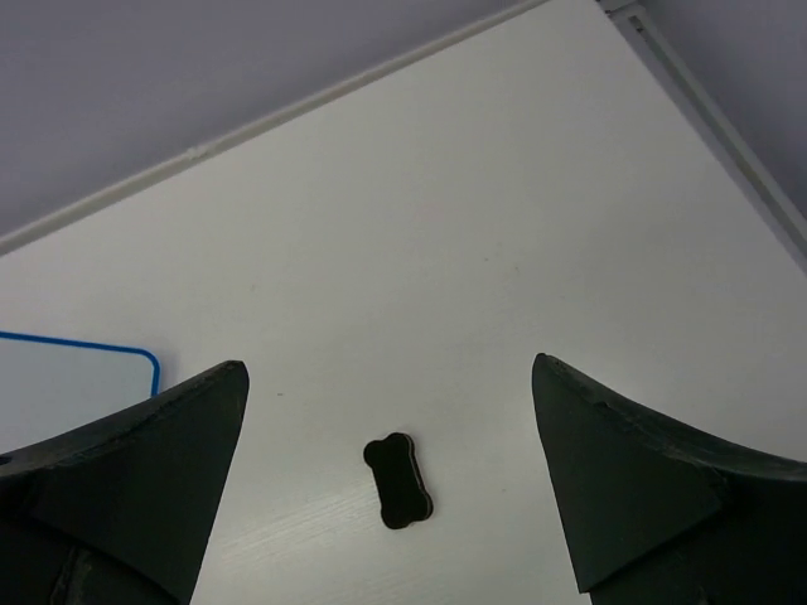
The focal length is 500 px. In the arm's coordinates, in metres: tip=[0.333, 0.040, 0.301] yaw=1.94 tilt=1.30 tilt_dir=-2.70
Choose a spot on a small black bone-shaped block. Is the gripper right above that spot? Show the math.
Small black bone-shaped block: pixel (399, 479)
Going straight down, the gripper lands at: (491, 467)
Offset right in the image ~ -0.074 m
Offset up in the image ~ -0.008 m
Image right, in the arm's axes = (cos(yaw), sin(yaw)) = (cos(1.94), sin(1.94)) = (-0.361, 0.933)
Image up, in the arm's axes = (-sin(yaw), cos(yaw)) = (-0.933, -0.361)
Move = offset right * image right + offset up * image up = -0.074 * (-0.361, 0.933) + (-0.008) * (-0.933, -0.361) = (0.034, -0.066) m
New position = tip + move = (0.333, 0.040) + (0.034, -0.066) = (0.367, -0.026) m
Length of the move = sqrt(0.034**2 + (-0.066)**2) = 0.074 m
Lined up (within 0.02 m)? 0.074 >= 0.02, so no
